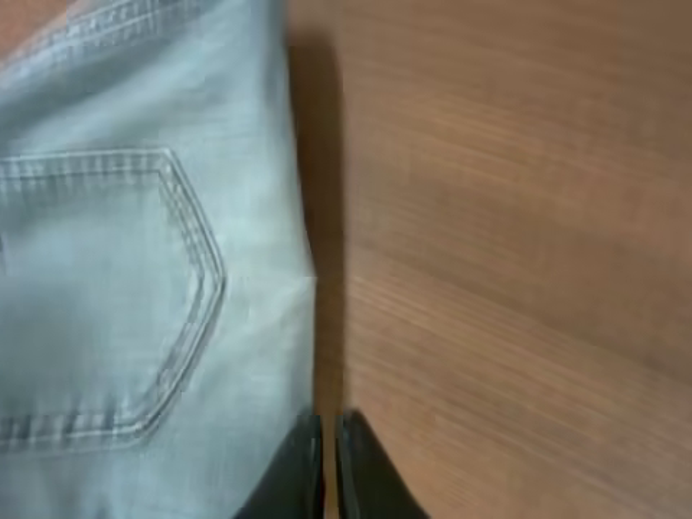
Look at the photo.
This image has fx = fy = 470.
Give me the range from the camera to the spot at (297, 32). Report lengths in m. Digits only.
0.269
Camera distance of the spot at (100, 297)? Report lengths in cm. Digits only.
21.5
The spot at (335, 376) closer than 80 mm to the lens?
no
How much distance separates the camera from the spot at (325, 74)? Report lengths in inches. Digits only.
10.1
